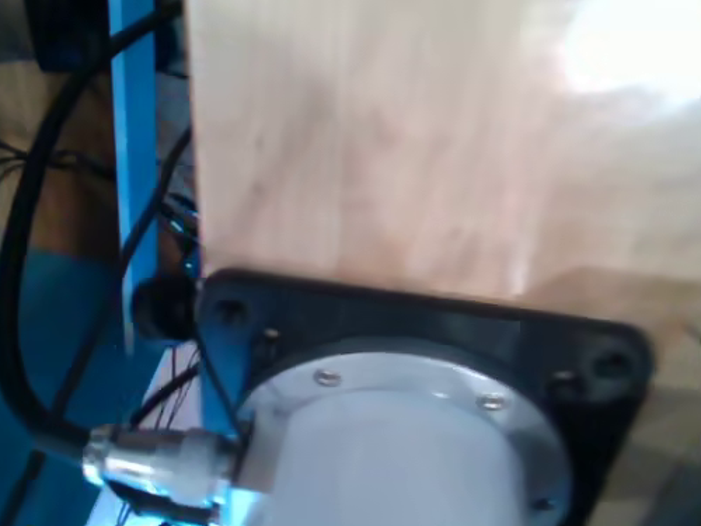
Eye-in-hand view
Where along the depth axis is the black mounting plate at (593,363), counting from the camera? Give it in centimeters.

26.7

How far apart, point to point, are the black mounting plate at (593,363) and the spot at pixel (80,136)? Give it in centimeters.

113.0

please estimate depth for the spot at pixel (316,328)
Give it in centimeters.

27.5

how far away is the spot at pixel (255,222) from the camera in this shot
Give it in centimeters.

25.9

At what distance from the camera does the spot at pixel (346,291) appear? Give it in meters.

0.268

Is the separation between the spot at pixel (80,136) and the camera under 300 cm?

yes

